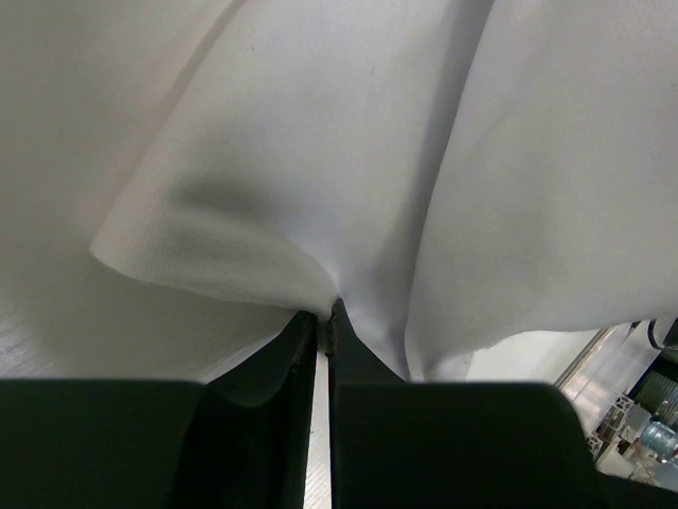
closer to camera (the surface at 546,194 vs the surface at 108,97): The surface at 108,97
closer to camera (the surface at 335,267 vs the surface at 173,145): The surface at 173,145
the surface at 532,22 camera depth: 13 centimetres
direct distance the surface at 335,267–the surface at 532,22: 10 centimetres
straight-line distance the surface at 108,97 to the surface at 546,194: 13 centimetres
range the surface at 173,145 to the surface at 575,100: 12 centimetres
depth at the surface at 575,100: 13 centimetres
